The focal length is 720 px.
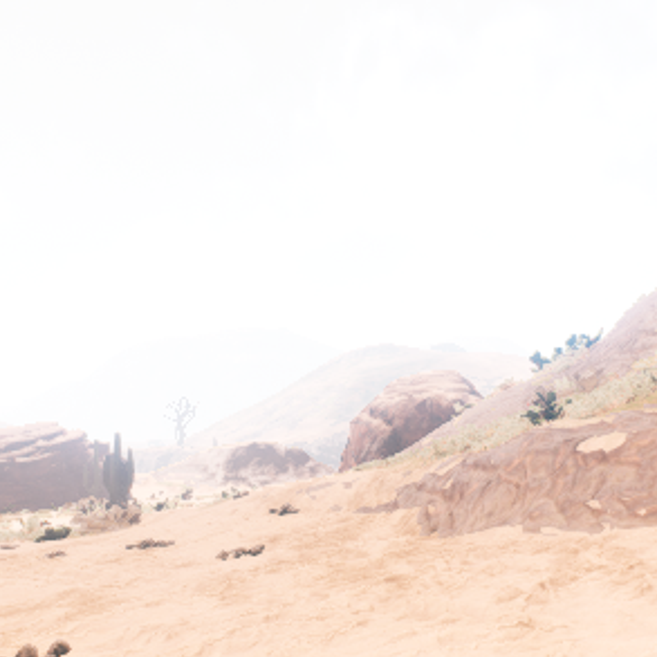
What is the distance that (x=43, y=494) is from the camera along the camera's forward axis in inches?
1463

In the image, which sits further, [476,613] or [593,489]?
[593,489]

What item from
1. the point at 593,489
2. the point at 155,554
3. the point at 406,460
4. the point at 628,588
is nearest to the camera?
the point at 628,588

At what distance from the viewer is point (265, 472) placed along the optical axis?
159 ft

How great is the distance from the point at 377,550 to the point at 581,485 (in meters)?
2.23

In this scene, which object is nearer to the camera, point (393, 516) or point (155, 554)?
point (155, 554)

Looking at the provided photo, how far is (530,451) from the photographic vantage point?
8426mm

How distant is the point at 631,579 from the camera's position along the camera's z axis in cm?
483

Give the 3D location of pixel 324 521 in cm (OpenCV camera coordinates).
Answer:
(-7, 278, 1006)

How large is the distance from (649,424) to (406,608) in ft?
13.3

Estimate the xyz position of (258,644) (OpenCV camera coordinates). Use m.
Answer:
(-0.43, 1.96, 4.31)

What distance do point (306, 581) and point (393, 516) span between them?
3502 millimetres

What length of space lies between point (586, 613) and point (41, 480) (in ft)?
124

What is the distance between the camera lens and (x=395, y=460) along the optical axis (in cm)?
1274

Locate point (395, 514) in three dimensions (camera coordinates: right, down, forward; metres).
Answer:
(0.89, 2.55, 9.57)

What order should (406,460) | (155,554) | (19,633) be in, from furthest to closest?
(406,460) > (155,554) > (19,633)

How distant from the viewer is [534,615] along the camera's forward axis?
4.46m

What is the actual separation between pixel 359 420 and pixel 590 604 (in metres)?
22.4

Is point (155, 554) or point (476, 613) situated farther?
point (155, 554)

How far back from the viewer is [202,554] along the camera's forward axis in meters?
8.37

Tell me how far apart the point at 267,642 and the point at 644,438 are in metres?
4.86

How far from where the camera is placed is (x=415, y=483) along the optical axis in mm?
9985

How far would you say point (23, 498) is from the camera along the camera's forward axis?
36082 millimetres
